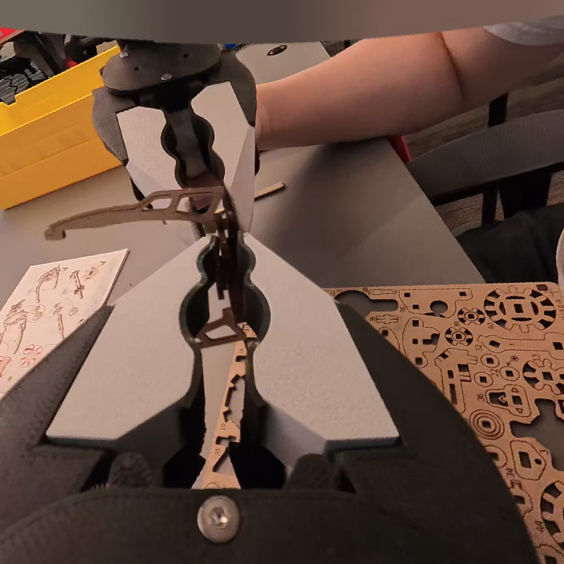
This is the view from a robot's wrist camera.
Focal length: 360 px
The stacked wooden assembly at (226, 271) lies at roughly 14 cm from the camera.
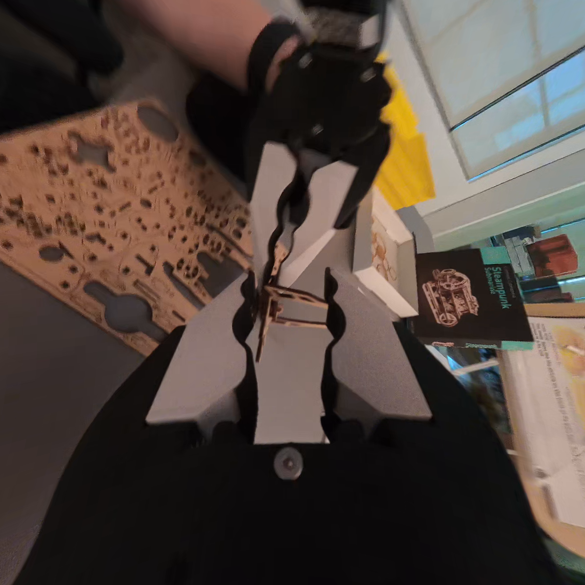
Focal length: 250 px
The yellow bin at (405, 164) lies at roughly 40 cm from the camera.
